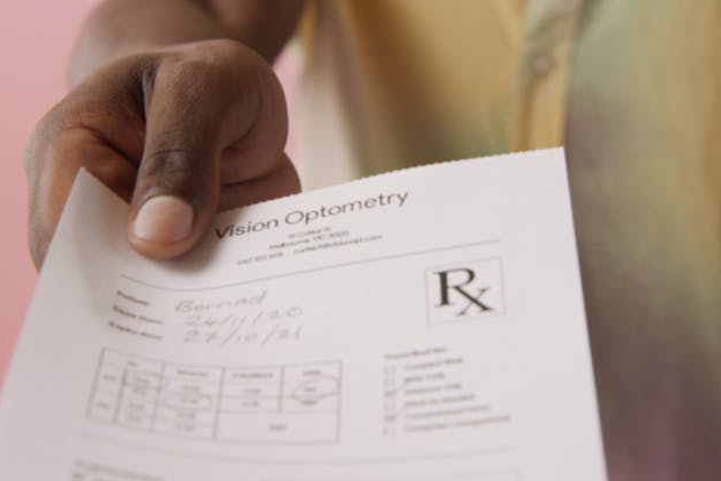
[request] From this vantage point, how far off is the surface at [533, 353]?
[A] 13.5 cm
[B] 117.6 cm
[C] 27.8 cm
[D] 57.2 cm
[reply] C
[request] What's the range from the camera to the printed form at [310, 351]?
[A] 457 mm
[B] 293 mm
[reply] B
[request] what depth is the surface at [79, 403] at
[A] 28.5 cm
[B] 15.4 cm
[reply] A
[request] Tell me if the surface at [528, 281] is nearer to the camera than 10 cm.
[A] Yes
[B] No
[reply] B
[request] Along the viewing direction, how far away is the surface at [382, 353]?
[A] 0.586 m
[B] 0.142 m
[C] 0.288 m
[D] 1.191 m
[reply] C
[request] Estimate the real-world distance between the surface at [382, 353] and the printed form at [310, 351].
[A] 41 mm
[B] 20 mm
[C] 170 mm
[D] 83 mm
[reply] B
